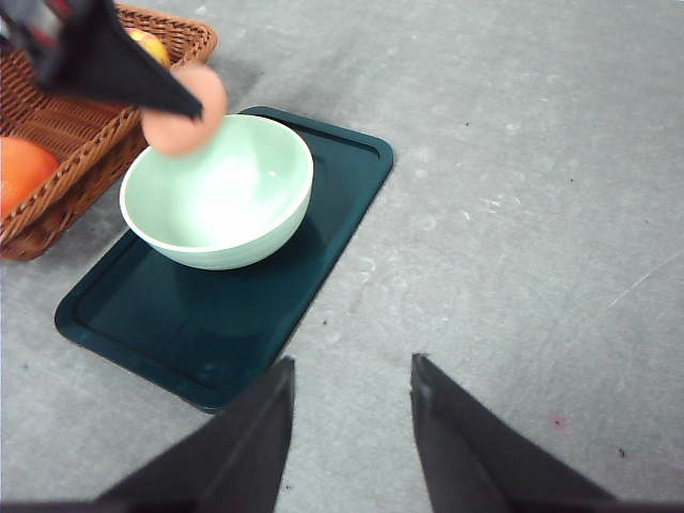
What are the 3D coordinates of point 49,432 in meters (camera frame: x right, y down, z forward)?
(-0.189, 0.111, 0.304)

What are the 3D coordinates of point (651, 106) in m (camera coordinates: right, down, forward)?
(0.281, -0.139, 0.454)

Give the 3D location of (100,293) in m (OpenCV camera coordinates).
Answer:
(-0.185, 0.028, 0.359)

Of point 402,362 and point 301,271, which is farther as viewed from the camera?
point 301,271

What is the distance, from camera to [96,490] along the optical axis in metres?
0.283

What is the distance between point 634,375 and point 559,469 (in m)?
0.277

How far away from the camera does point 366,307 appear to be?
0.346 metres

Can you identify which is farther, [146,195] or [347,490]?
[146,195]

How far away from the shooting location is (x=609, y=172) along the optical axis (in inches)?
16.05

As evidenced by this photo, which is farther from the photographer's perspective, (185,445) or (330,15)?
(330,15)

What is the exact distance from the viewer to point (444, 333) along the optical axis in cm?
33.0

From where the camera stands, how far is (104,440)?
30.0 cm

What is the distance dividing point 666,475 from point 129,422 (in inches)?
12.56

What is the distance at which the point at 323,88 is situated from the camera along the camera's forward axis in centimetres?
49.8

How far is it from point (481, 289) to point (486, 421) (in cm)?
26.8

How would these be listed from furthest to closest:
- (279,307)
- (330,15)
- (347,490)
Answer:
(330,15) → (279,307) → (347,490)

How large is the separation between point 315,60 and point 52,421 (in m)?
0.415

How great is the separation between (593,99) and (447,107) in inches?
5.44

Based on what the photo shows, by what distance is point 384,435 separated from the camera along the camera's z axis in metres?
0.293

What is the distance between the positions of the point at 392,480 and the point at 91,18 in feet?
0.966

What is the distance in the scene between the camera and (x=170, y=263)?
1.225ft

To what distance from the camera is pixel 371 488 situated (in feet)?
0.908

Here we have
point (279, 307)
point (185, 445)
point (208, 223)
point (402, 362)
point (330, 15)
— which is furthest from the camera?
point (330, 15)
